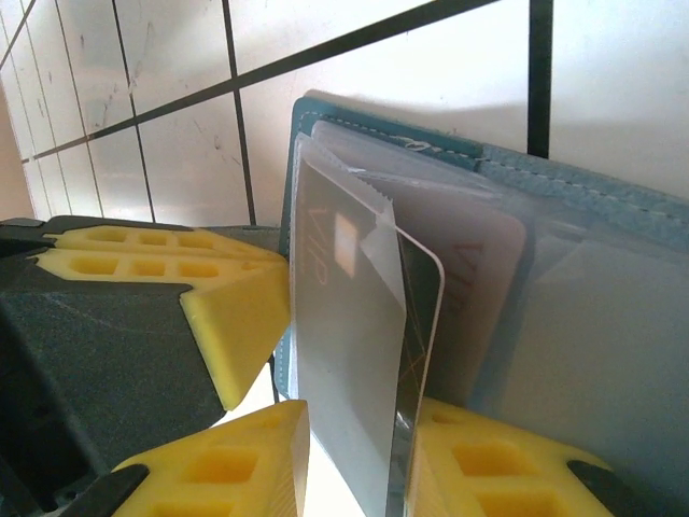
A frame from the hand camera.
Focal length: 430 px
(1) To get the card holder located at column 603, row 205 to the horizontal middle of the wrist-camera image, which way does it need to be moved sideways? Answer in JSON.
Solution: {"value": "left"}
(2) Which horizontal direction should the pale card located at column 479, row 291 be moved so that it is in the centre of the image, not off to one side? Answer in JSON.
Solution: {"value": "left"}
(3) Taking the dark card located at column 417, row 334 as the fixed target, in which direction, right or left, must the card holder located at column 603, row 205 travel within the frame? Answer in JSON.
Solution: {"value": "left"}
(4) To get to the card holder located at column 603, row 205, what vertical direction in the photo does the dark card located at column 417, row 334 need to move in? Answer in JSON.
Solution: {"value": "up"}
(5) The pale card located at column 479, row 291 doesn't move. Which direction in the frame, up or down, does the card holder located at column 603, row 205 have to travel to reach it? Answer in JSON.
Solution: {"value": "down"}
